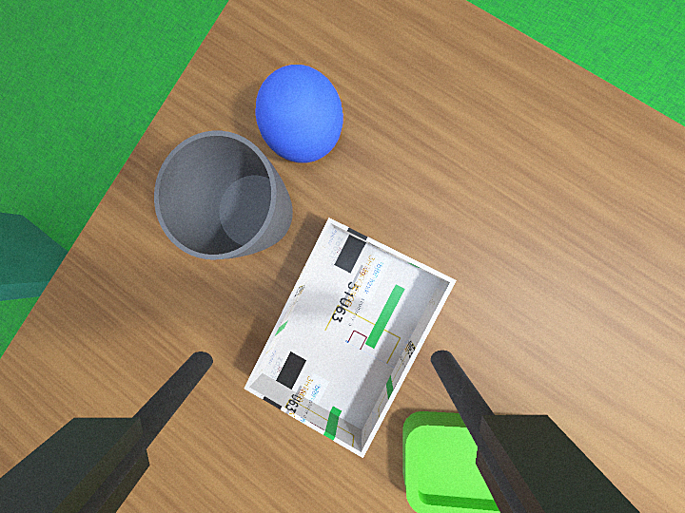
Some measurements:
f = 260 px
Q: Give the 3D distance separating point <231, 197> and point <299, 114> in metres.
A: 0.088 metres
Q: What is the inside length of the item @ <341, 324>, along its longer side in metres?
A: 0.126 metres
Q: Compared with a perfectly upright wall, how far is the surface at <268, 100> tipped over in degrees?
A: 64 degrees
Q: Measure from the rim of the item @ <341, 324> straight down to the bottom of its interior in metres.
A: 0.022 metres
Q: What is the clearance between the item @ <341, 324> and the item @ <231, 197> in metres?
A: 0.024 metres
